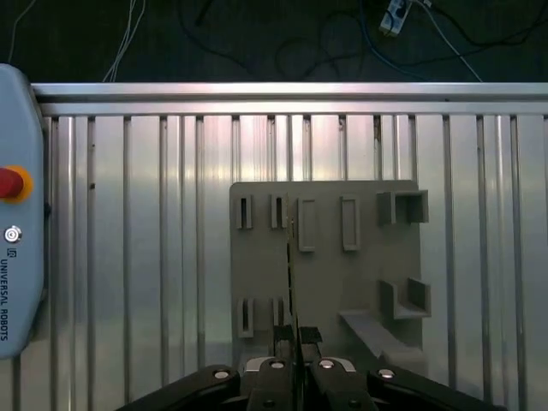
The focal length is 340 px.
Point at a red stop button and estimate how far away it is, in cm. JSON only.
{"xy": [12, 183], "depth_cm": 31.7}
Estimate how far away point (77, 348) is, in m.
0.364
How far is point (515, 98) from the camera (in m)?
0.388
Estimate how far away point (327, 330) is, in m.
0.365
